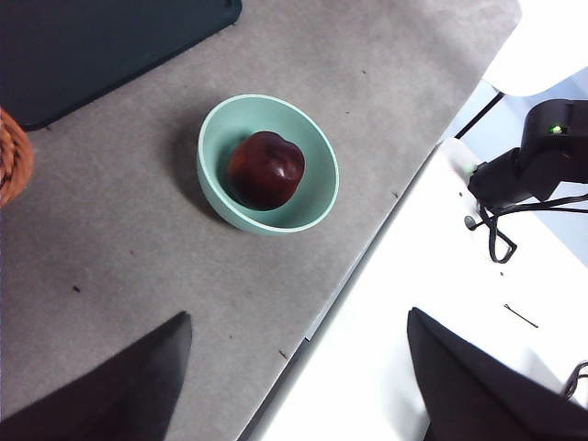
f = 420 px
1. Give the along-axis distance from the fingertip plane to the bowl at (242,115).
10.1 inches ahead.
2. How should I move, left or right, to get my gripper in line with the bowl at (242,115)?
Pretty sure it's left.
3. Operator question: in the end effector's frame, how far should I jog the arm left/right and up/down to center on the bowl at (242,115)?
Move 2.0 inches to the left and 1.2 inches up.
